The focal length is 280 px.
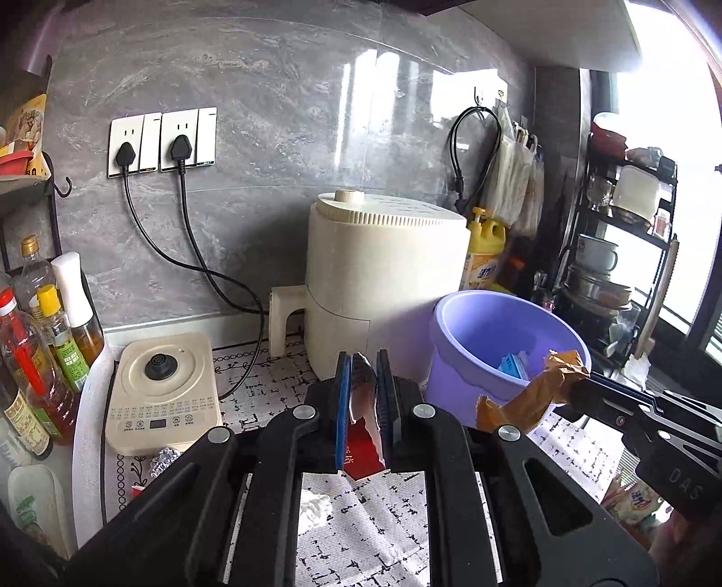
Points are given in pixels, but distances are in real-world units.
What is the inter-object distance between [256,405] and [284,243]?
26.7 cm

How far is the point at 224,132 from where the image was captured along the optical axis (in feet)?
1.081

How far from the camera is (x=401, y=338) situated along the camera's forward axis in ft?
1.110

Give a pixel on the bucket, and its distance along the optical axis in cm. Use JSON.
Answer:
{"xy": [451, 379], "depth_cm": 25.4}

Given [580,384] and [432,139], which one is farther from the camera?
[432,139]

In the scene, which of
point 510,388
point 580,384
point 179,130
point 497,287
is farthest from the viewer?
point 497,287

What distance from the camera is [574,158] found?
559mm

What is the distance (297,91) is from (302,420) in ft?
1.497

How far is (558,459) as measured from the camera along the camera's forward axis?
260 mm

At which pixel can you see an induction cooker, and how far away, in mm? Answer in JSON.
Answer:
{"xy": [163, 393], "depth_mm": 286}

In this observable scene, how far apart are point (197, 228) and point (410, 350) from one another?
36.4 cm

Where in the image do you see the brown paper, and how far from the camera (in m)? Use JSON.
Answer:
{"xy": [533, 393], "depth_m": 0.128}

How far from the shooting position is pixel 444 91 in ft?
1.541

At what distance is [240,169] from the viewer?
0.369m

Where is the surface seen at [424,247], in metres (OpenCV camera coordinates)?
(0.070, -0.046, 0.295)

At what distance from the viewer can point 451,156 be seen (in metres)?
0.537

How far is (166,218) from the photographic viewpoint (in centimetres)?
33.8

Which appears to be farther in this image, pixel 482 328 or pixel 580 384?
pixel 482 328

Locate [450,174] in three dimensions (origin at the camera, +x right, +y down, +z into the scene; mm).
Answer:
(205, -262, 571)

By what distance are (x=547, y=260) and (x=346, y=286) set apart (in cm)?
67.0

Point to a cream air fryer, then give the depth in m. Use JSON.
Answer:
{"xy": [384, 271], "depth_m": 0.296}
